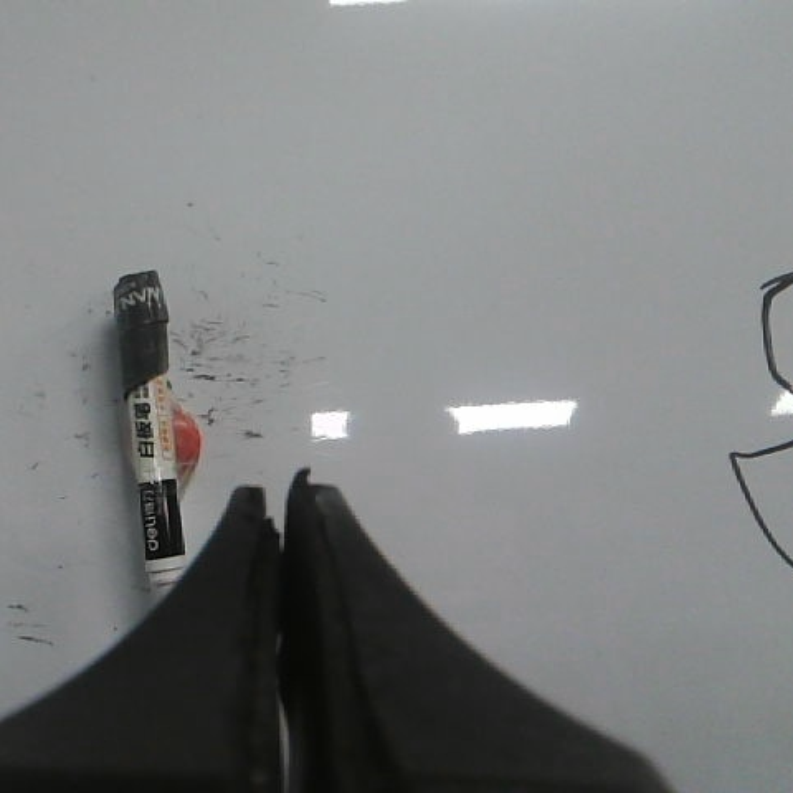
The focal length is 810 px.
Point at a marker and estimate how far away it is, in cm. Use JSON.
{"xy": [141, 309], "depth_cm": 30.7}
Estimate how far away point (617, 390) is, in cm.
33.9
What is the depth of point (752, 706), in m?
0.32
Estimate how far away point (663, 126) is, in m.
0.36
